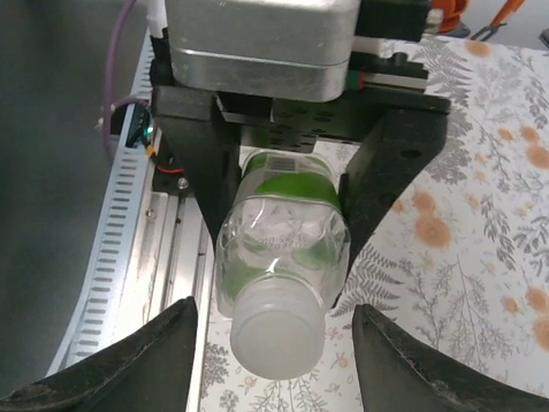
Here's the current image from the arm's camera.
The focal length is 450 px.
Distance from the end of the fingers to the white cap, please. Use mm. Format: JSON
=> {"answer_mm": 4}
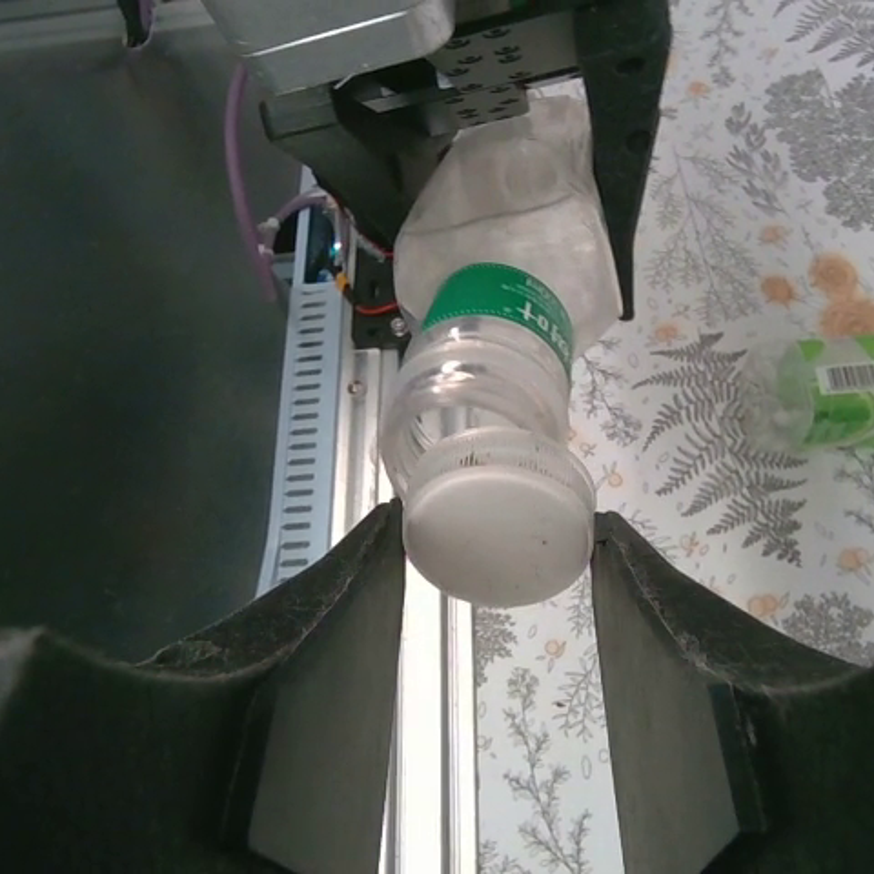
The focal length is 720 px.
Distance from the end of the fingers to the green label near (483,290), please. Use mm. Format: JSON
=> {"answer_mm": 58}
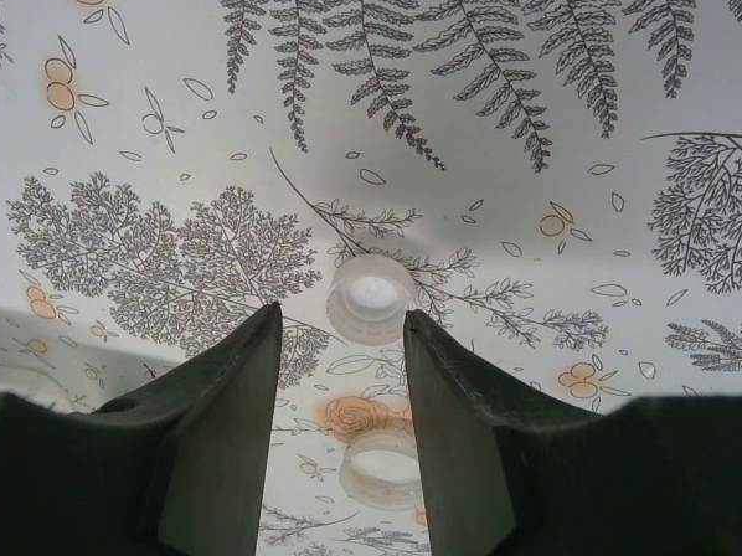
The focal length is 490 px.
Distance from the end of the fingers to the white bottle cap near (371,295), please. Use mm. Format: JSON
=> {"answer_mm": 25}
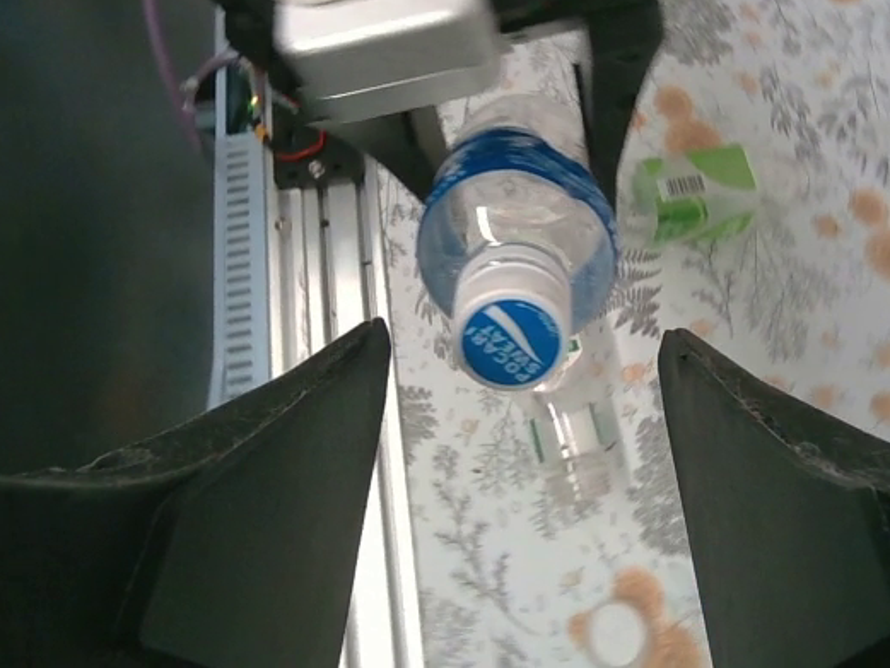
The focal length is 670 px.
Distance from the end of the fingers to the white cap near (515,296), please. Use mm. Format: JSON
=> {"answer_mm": 14}
